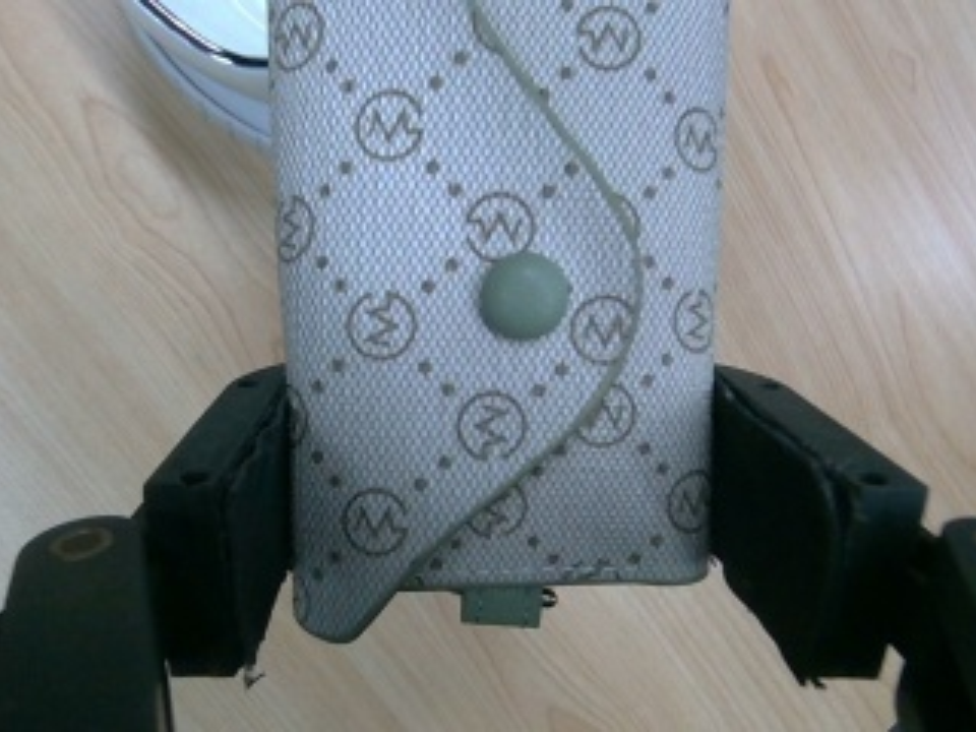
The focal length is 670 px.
[request] Determine the physical width of the snap button at pixel <501, 288>. (Unit: centimetres)
[reply] 1.0 centimetres
[request] What distance is the snap button at pixel <501, 288> from the camera at?
a) 17.4 centimetres
b) 3.7 centimetres
c) 1.7 centimetres
d) 8.0 centimetres
[reply] d
